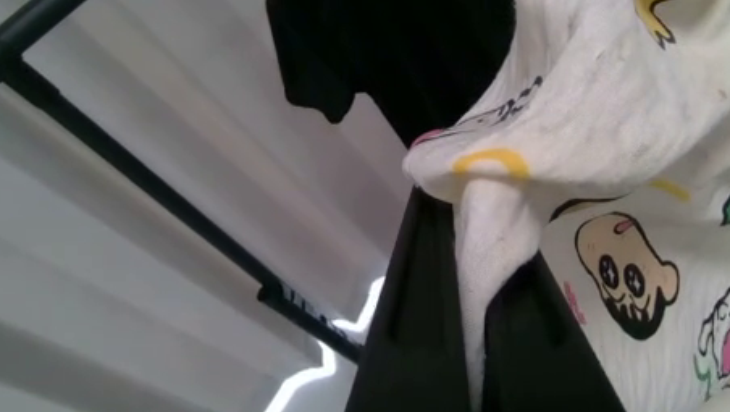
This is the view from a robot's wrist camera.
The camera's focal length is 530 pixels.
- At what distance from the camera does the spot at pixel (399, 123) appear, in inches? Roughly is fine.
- approx. 33 in
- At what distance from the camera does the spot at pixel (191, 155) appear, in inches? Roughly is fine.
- approx. 40 in
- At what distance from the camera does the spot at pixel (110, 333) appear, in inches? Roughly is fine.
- approx. 43 in
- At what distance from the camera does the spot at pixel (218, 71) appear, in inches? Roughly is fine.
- approx. 38 in
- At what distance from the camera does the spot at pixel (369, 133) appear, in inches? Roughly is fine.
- approx. 46 in
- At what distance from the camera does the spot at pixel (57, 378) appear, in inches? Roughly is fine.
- approx. 42 in
